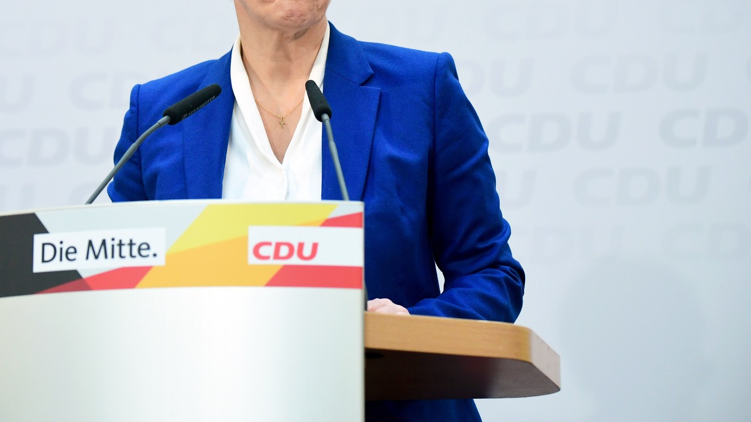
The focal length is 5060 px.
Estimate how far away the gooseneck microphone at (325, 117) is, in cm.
544.2
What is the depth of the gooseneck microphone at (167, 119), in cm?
545.0
